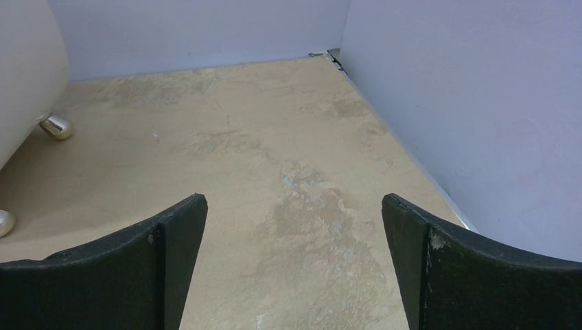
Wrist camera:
[request] Is the spot at pixel <72, 38> further back in the scene than the spot at pixel <61, 84>? True or false?
[reply] true
[request] Judging by depth only, is the spot at pixel <311, 183> nearer to the viewer than the spot at pixel <243, 289>? True or false?
[reply] false
[request] Measure the straight-line distance from the spot at pixel <100, 50> to the spot at pixel <311, 183>. Tell me briefly.
[reply] Around 37.2 cm.
[request] Tell me the distance from the viewpoint to the spot at pixel <277, 226>. Tell me briefly.
[reply] Maybe 28.0 cm.
[request] What's the camera's distance to the spot at pixel <100, 50>? Tell me briefly.
[reply] 42.8 cm, roughly.
